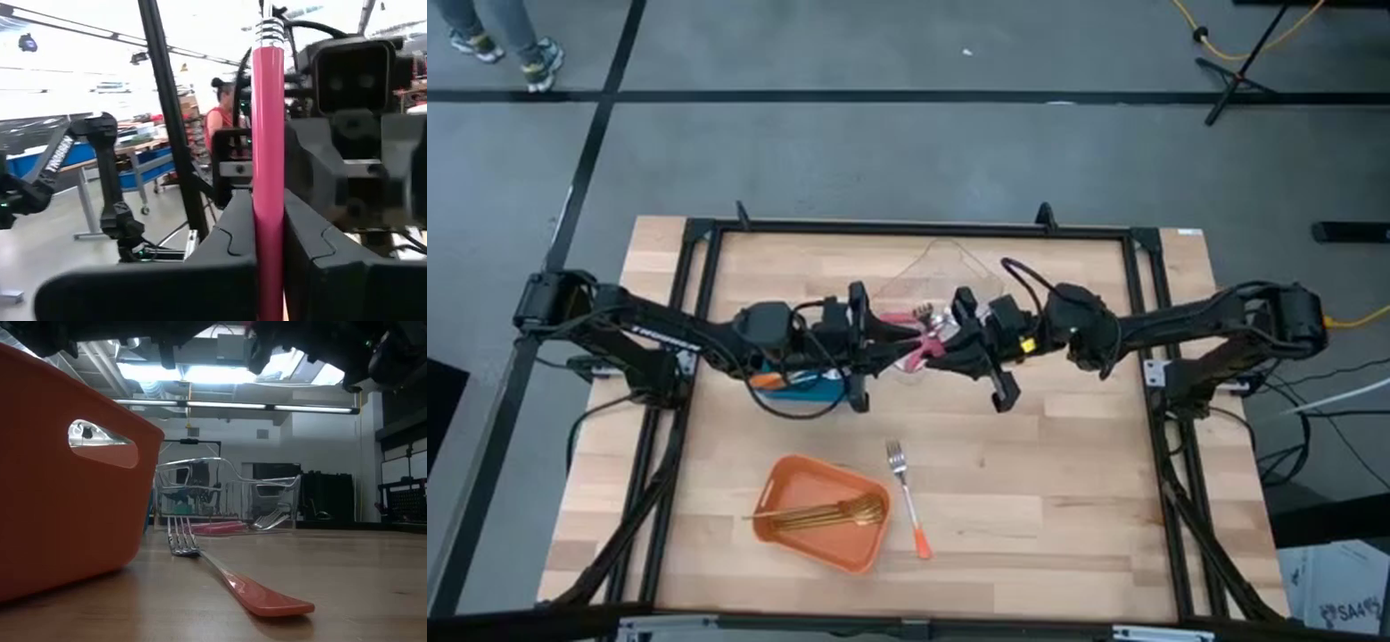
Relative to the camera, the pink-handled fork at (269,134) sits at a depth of 81 mm.
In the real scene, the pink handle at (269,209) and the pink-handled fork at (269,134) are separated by 21 mm, point to point.
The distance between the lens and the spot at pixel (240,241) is 67 mm.
